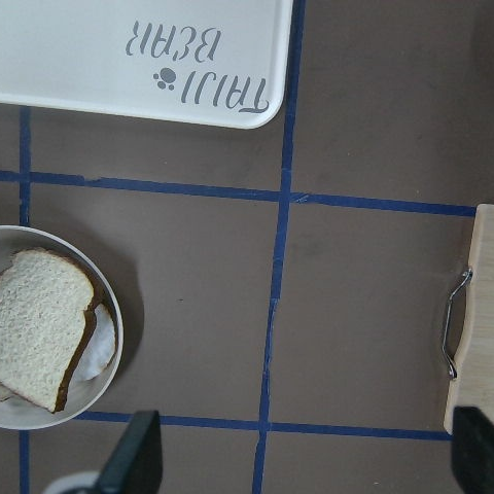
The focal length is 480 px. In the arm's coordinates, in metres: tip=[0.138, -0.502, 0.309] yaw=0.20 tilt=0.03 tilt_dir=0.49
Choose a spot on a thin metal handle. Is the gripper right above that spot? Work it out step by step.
Thin metal handle: at (467, 273)
Going straight down, the gripper lands at: (270, 273)
Gap right in the picture: about 0.193 m
Gap up in the picture: about -0.004 m
Picture right, in the arm's axes = (cos(yaw), sin(yaw)) = (cos(0.20), sin(0.20)) = (0.980, 0.199)
Picture up, in the arm's axes = (-sin(yaw), cos(yaw)) = (-0.199, 0.980)
Move = gap right * picture right + gap up * picture up = 0.193 * (0.980, 0.199) + (-0.004) * (-0.199, 0.980) = (0.190, 0.034) m
New position = tip + move = (0.138, -0.502) + (0.190, 0.034) = (0.328, -0.468) m
Length of the move = sqrt(0.190^2 + 0.034^2) = 0.193 m
Lined up (within 0.02 m)? 0.193 >= 0.02, so no
